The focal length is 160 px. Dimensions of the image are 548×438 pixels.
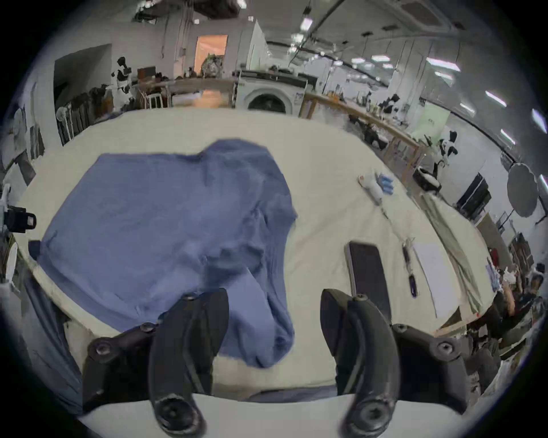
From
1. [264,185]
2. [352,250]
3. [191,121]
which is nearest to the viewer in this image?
[352,250]

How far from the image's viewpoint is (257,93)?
3.707 feet

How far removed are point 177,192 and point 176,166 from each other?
4.01 inches

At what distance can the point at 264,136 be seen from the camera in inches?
22.33

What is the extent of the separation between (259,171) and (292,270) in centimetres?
24.2

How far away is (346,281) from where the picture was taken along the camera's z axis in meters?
0.247

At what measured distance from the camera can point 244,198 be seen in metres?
0.308

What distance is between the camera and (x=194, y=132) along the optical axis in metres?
0.510

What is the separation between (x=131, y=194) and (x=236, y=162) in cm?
26.1

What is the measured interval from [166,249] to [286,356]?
0.776 ft

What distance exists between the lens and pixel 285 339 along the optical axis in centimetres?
16.5

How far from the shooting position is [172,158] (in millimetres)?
363

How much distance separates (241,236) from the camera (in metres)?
0.252

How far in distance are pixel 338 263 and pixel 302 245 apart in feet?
0.241

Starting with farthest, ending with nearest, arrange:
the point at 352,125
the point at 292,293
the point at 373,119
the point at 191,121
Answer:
the point at 352,125
the point at 373,119
the point at 191,121
the point at 292,293

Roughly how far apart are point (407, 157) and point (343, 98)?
3461 millimetres

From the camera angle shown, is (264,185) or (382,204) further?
(382,204)

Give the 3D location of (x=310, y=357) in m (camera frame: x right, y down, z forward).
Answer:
(0.050, 0.185, 0.162)

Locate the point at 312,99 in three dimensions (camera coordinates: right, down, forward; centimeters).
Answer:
(35.5, -108.8, 119.4)

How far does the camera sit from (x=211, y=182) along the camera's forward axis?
0.331m

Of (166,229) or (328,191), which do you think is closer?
(166,229)

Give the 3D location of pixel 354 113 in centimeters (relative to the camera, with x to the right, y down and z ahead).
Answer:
(78.2, -101.8, 122.8)

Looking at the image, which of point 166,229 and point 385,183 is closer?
point 166,229
